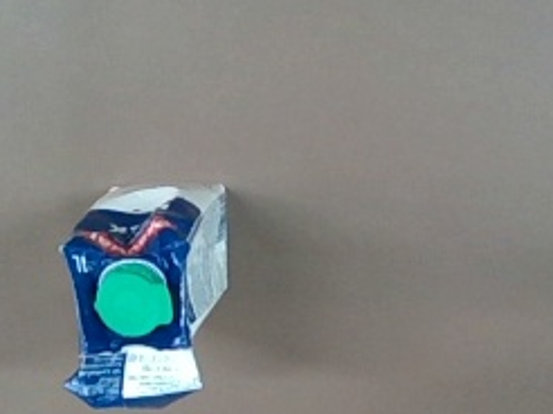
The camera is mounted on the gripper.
1. Width across the green cap, please.
A) 33 millimeters B) 146 millimeters C) 69 millimeters
A) 33 millimeters
2. Estimate the camera's range to the green cap.
A) 383 millimeters B) 675 millimeters C) 217 millimeters D) 1190 millimeters
A) 383 millimeters
